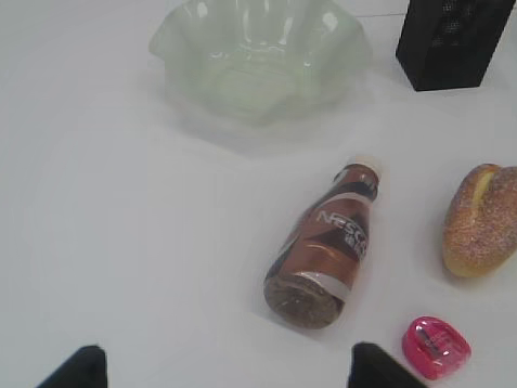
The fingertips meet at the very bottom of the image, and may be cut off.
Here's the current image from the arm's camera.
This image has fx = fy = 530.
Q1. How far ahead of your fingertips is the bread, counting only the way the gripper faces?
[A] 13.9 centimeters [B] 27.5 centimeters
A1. B

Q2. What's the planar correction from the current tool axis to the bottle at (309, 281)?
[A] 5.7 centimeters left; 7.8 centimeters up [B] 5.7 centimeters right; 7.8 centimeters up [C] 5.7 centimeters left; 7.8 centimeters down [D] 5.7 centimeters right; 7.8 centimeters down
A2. D

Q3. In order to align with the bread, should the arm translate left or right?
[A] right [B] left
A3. A

